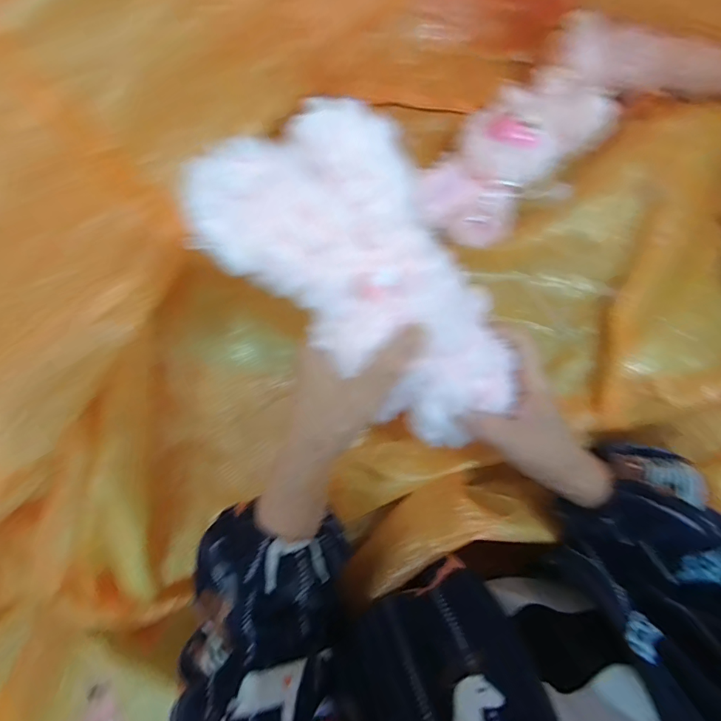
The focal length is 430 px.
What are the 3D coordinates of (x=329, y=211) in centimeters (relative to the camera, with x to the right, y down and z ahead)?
(-1.5, -7.4, 21.2)

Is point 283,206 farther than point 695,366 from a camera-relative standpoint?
No

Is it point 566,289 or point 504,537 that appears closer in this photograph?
point 504,537

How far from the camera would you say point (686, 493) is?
287mm

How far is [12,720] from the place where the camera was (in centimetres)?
57.7

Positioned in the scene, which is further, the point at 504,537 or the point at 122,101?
the point at 504,537

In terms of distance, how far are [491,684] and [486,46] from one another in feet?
2.097

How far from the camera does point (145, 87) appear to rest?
0.813 feet

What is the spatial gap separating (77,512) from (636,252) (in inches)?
21.01

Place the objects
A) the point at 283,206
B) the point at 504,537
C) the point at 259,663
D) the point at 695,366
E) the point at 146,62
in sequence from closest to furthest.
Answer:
the point at 283,206
the point at 146,62
the point at 259,663
the point at 504,537
the point at 695,366

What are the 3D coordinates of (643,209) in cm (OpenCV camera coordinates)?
(26.8, -14.3, 40.6)

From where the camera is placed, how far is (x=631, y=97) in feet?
1.592

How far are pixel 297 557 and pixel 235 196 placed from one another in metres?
0.218

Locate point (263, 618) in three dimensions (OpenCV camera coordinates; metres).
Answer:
(-0.063, 0.166, 0.275)

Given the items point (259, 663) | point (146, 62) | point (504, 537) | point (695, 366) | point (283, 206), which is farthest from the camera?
point (695, 366)

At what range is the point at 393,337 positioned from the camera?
0.237 metres

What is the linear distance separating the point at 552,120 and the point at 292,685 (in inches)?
20.46

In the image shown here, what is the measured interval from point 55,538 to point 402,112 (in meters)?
0.537

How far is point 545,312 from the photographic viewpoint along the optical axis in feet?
1.372

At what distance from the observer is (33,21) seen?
20.8cm

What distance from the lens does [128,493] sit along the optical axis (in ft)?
1.128

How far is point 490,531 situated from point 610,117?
1.389 feet

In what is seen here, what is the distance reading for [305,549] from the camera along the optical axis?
0.923 ft
